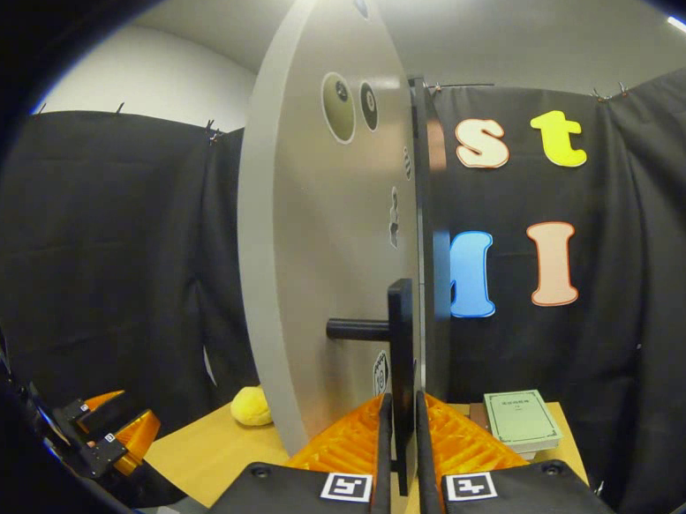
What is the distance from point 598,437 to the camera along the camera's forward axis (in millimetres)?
466

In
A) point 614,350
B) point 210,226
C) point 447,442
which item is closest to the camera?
point 447,442

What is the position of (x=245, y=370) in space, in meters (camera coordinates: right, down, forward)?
(-0.375, 0.453, 0.916)

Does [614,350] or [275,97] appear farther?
[614,350]

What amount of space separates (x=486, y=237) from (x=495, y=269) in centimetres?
10.6

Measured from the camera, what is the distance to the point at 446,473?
56mm

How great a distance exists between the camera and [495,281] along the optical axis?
69.8 cm

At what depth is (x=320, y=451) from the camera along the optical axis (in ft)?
0.259

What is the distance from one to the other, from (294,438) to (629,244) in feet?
3.186

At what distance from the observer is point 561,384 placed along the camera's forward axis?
0.594 meters

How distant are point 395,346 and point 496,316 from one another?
2.403ft

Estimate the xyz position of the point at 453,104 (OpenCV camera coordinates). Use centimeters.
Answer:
(30.9, -55.3, 71.4)

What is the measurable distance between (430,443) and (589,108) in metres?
1.150

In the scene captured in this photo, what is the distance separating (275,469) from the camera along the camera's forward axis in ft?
0.199

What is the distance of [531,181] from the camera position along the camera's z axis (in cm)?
66.0

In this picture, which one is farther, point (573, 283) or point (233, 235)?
point (233, 235)

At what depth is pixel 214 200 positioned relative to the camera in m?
0.937

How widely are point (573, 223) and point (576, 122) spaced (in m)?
0.416

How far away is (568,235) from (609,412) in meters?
0.717

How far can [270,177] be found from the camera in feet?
0.298

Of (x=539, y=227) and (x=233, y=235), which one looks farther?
(x=233, y=235)

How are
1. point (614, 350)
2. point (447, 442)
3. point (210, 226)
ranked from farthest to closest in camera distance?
point (210, 226), point (614, 350), point (447, 442)

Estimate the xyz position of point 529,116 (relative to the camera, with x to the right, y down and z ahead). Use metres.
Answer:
(0.552, -0.533, 0.651)
